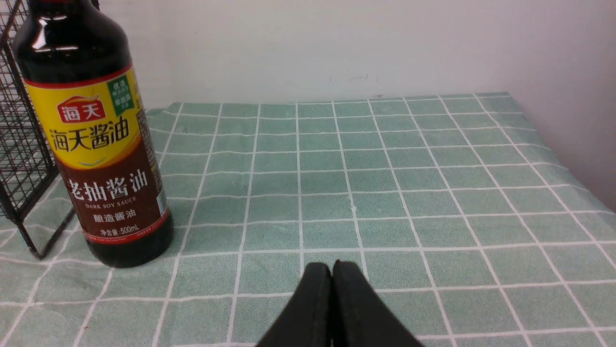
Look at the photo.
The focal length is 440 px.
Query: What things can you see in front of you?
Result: A dark sauce bottle, black wire mesh, a tiled surface, pale walls and dark gripper tips.
Query: how far away is the point at column 465, row 209 from the camera in this shot
A rough figure will do.
Result: 0.38 meters
Query: Give me the range from the camera to the side wall at column 577, row 96. A rough figure will do.
Result: 0.60 meters
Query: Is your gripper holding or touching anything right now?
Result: No, my gripper doesn't appear to be holding or touching anything.
Query: what is distance of the yellow-and-red labelled bottle at column 98, row 145 to the camera
A rough figure will do.
Result: 0.26 meters
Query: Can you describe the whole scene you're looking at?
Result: I'm looking across a pale greenish tiled surface with thin dark grout lines and plain light walls around it. A dark soy sauce bottle with a yellow and red label stands on the left, in front of a black wire mesh structure. The dark tips of my gripper show at the bottom, and most of the tiled surface is empty.
